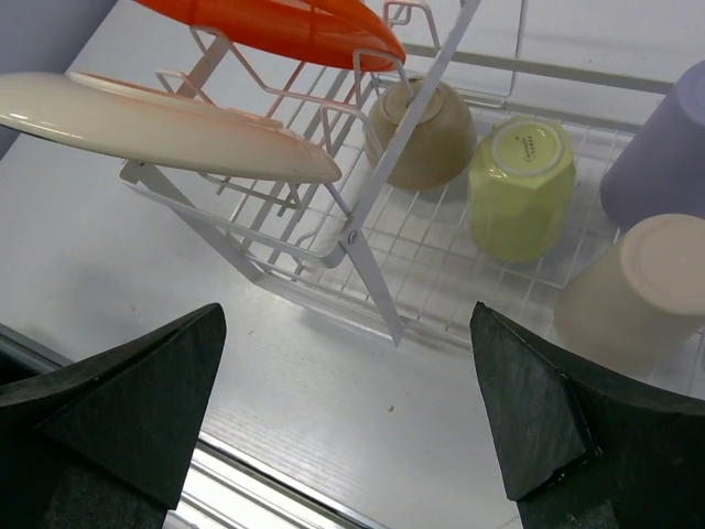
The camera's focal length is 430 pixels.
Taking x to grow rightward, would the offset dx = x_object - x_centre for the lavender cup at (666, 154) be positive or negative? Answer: Positive
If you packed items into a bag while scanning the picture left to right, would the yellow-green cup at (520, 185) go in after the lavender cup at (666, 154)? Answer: No
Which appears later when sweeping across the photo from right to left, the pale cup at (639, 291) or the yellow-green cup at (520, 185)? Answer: The yellow-green cup
